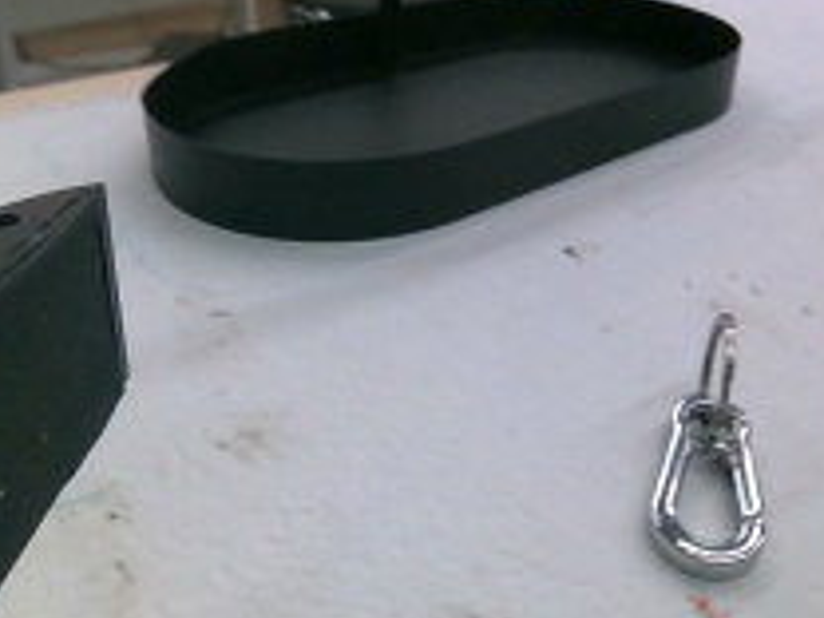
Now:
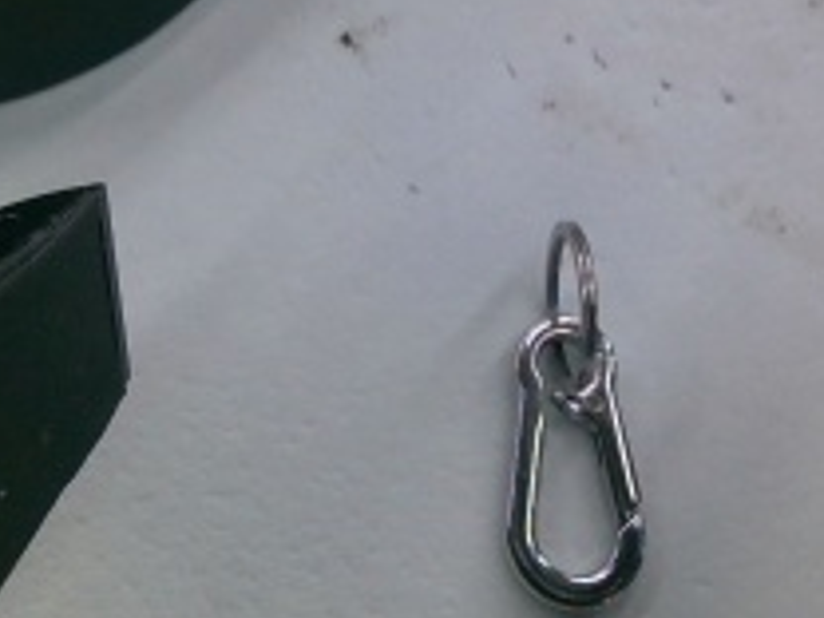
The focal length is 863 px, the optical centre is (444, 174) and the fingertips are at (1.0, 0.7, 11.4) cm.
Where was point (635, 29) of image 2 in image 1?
[785, 280]
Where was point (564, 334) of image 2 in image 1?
[709, 405]
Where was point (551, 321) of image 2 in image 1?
[700, 406]
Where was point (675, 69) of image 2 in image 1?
[815, 304]
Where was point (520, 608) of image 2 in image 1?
[656, 565]
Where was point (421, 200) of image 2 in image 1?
[610, 335]
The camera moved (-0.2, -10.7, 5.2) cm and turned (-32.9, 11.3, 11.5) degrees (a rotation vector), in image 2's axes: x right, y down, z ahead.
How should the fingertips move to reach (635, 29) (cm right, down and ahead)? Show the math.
Same point in image 1: (785, 280)
Lens distortion: small
Without the rotation = (785, 280) rotated by (32.9, -11.3, -11.5) degrees = (588, -295)
Parallax in y = -295 − 29 = -324 px
Pixels from centre = -295 − 174 = -469 px
Depth = (focal length × move down − pixels from centre × move ahead) / parallax = (863 × (-10.7) − (-469) × 5.2) / (-324) = (-9234.1 − (-2438.8)) / (-324) = -6795.3 / (-324) = 21.0 cm
Right of the camera = (x − centre x) × depth / focal length = (635 − 444) × 21.0 / 863 = 4.6 cm
Down from the camera = (y − centre y) × depth / focal length = (29 − 174) × 21.0 / 863 = -3.5 cm
From the fingertips = (right, down, depth) − fingertips = (4.6, -3.5, 21.0) − (1.0, 0.7, 11.4) = (3.6, -4.2, 9.6) cm
Between the fingers? no
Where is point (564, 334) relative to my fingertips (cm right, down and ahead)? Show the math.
Same point in image 1: (709, 405)
Lens distortion: small
Without the rotation = (709, 405) rotated by (32.9, -11.3, -11.5) degrees = (522, -143)
Parallax in y = -143 − 334 = -477 px
Pixels from centre = -143 − 174 = -317 px
Depth = (focal length × move down − pixels from centre × move ahead) / parallax = (863 × (-10.7) − (-317) × 5.2) / (-477) = (-9234.1 − (-1648.4)) / (-477) = -7585.7 / (-477) = 15.9 cm
Right of the camera = (x − centre x) × depth / focal length = (564 − 444) × 15.9 / 863 = 2.2 cm
Down from the camera = (y − centre y) × depth / focal length = (334 − 174) × 15.9 / 863 = 2.9 cm
From the fingertips = (right, down, depth) − fingertips = (2.2, 2.9, 15.9) − (1.0, 0.7, 11.4) = (1.2, 2.2, 4.5) cm
Between the fingers? no
